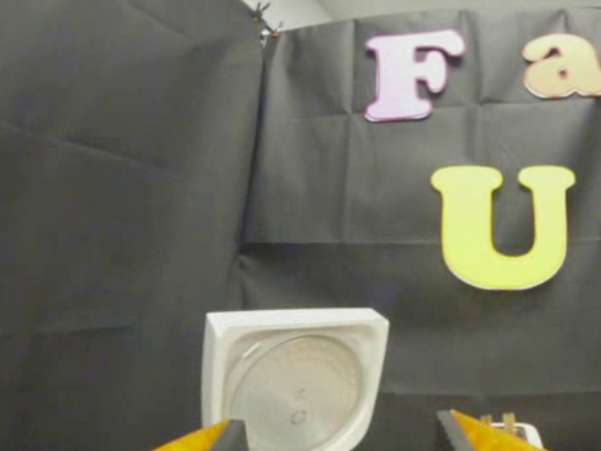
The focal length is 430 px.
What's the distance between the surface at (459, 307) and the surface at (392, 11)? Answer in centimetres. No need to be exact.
About 285 centimetres apart.
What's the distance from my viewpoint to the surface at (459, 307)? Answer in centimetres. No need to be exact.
Its depth is about 93 centimetres.
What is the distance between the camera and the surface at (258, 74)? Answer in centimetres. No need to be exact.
Approximately 137 centimetres.
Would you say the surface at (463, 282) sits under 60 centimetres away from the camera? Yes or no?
no
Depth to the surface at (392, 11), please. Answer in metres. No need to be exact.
Roughly 2.82 metres from the viewpoint.
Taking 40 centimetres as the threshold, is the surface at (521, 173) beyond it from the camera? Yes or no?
yes
